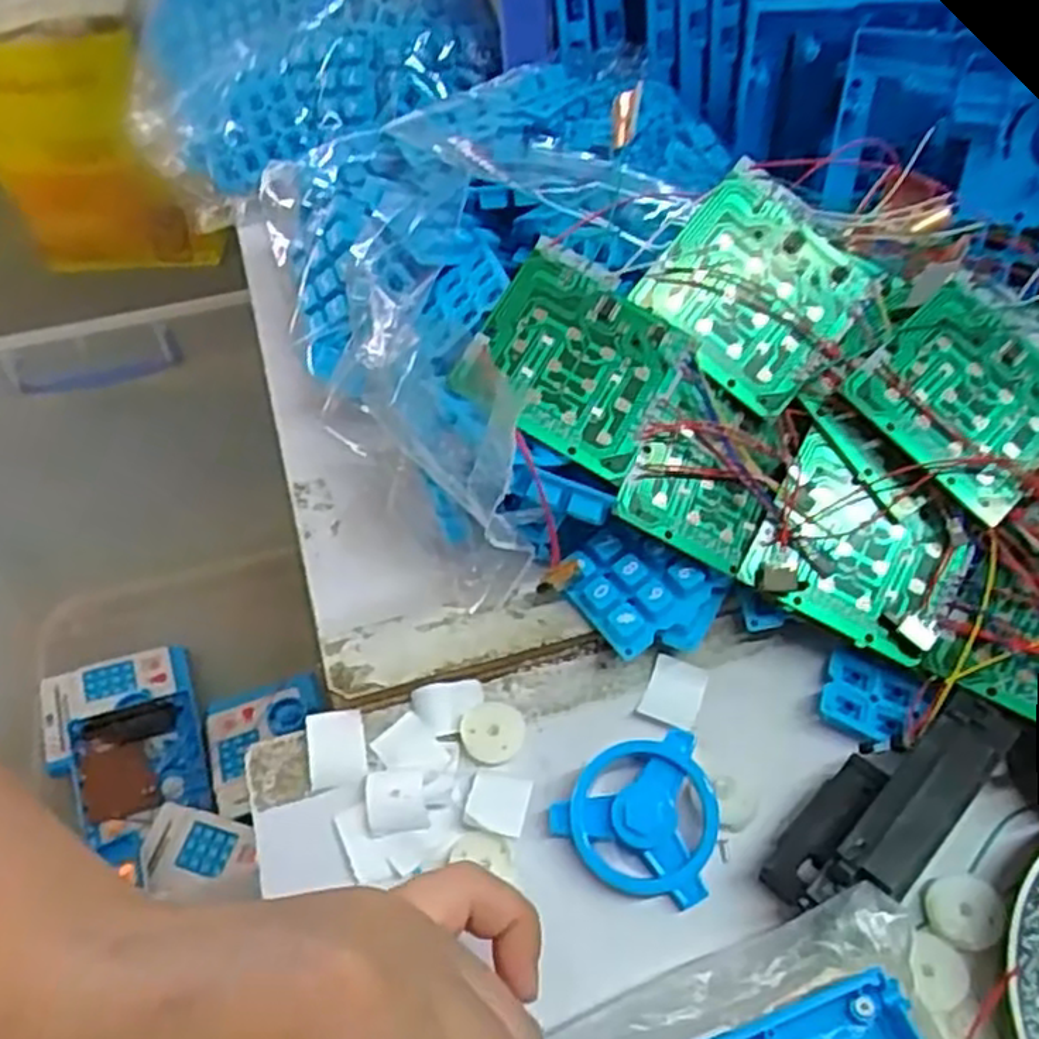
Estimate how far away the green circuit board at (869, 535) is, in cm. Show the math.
Edge pixels: (775, 500), (956, 594)
Real size: about 7.4 cm
Size in the image = sqrt((956 - 775)^2 + (594 - 500)^2) = 204 px
Focal length: about 940 px
Distance from the camera = focal length * real size / size in the image = 940 * 7.4 / 204 = 34.1 cm
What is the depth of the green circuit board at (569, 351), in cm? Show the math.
Edge pixels: (492, 308), (657, 407)
Real size: about 7.1 cm
Size in the image = sqrt((657 - 492)^2 + (407 - 308)^2) = 192 px
Distance from the camera = focal length * real size / size in the image = 940 * 7.1 / 192 = 34.8 cm
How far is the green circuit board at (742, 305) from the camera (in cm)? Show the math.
Edge pixels: (688, 217), (838, 345)
Real size: about 7.5 cm
Size in the image = sqrt((838 - 688)^2 + (345 - 217)^2) = 197 px
Distance from the camera = focal length * real size / size in the image = 940 * 7.5 / 197 = 35.8 cm
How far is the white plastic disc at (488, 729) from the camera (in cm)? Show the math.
Edge pixels: (458, 732), (525, 732)
Real size: about 2.5 cm
Size in the image = 525 - 458 = 67 px
Distance from the camera = focal length * real size / size in the image = 940 * 2.5 / 67 = 35.1 cm
